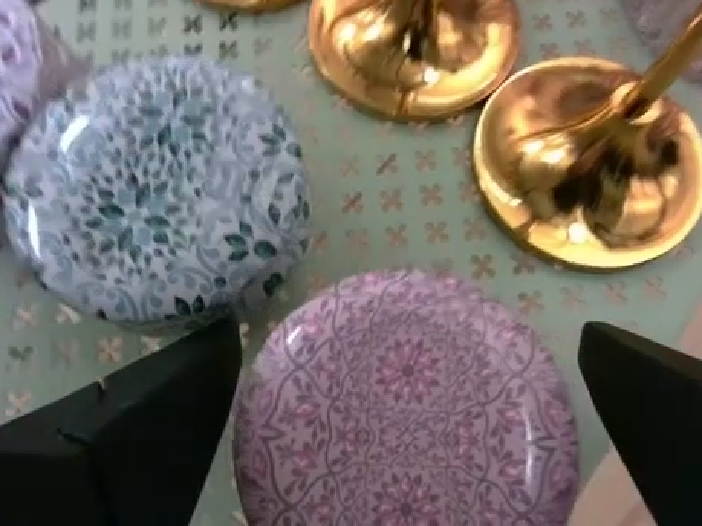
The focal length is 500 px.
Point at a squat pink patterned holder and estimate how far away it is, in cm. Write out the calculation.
Position in the image: (403, 389)
Edge pixels: (237, 397), (566, 397)
Span in the image = 566 - 237 = 329 px
True span ≈ 5.8 cm
Depth = focal length · true span / span in the image = 500 · 5.8 / 329 = 8.8 cm
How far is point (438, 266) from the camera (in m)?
0.13
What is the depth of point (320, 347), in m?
0.09
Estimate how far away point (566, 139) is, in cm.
13.1
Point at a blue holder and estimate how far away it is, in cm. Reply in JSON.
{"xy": [158, 191], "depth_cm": 9.1}
